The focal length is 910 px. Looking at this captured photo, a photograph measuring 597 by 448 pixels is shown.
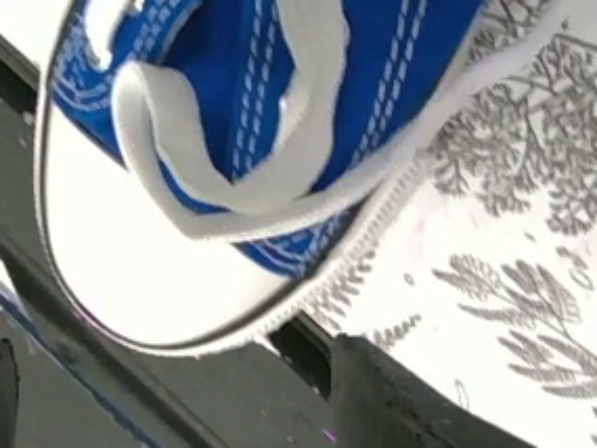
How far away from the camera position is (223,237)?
17.9cm

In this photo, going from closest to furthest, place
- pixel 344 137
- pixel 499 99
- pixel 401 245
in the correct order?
pixel 344 137, pixel 499 99, pixel 401 245

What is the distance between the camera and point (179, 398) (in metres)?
0.273

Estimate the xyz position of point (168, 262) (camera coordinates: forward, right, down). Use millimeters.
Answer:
(208, -31, 9)

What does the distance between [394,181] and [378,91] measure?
0.045 m

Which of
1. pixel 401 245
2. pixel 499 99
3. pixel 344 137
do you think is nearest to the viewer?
pixel 344 137

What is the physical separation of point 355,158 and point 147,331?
0.077m

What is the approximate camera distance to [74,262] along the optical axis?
0.723ft

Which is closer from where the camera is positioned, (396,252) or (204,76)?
(204,76)

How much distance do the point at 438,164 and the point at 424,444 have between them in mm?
122

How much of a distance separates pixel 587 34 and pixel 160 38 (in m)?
0.087

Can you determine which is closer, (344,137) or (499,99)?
(344,137)

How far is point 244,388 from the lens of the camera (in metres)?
0.262

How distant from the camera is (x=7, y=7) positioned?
0.243 metres

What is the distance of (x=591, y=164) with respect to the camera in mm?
203

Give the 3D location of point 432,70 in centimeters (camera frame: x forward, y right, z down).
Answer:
(16.9, 2.3, -2.8)

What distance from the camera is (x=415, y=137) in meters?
0.183

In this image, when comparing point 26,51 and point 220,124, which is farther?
point 26,51

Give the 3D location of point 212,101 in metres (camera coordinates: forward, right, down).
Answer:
(0.180, -0.018, -0.024)

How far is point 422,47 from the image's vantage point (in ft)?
0.532

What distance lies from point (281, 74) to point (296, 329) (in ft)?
0.324

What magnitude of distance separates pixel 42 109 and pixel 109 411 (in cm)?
11.2

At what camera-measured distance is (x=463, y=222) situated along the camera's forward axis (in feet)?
0.717
